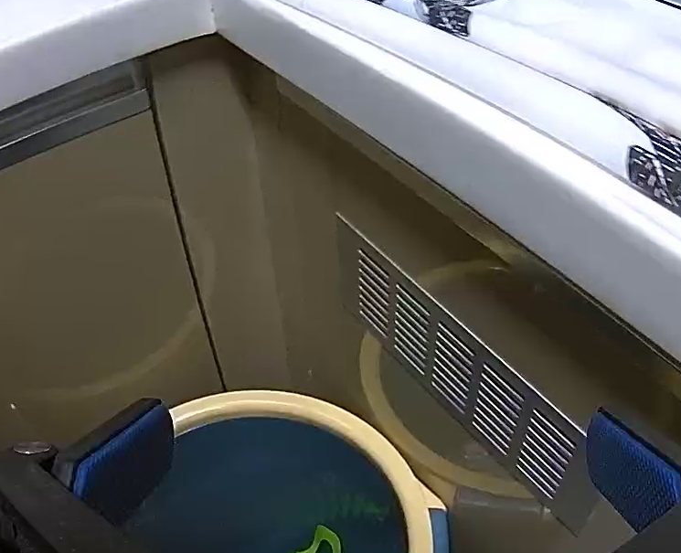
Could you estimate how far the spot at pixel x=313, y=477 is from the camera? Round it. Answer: 54 cm
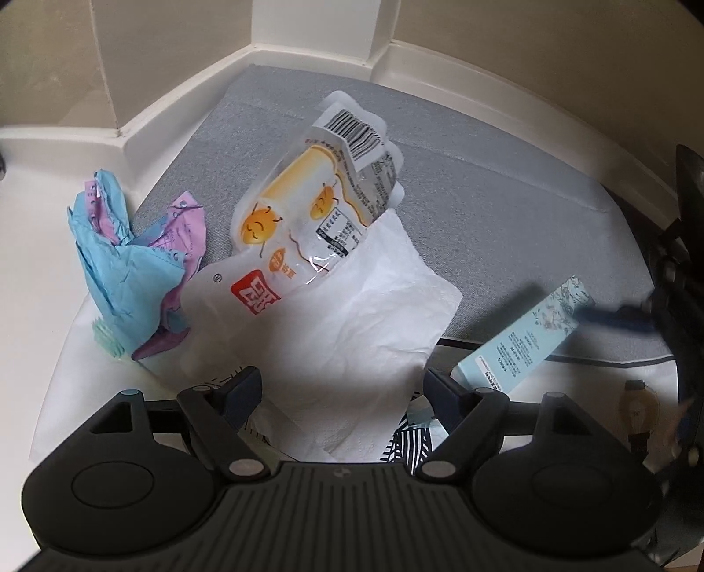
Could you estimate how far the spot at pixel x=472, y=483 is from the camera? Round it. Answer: 5 cm
